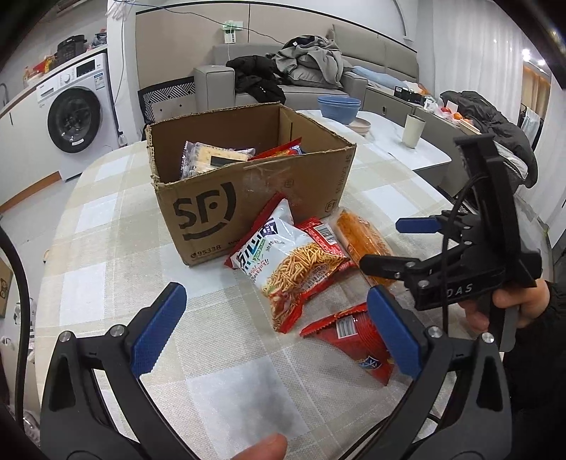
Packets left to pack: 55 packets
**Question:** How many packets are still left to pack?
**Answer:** There are 55 packets left to pack.

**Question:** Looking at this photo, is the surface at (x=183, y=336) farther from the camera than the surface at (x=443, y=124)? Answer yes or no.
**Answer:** No

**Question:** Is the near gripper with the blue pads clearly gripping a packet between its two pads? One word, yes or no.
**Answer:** No

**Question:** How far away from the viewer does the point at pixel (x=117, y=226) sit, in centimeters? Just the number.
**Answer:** 29.8

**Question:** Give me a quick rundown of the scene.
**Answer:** An open cardboard box and several snack packets sit on a light-coloured table, with black gripper hardware with blue pads in the foreground. A person's hand holds a black handheld device on the right. Behind that are a sofa with clothes on it, a front-loading washing machine and a side table with a blue bowl.

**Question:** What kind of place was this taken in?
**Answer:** It looks like a home living area, with a sofa and a washing machine in the background.

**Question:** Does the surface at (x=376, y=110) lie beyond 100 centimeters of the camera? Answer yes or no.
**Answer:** Yes

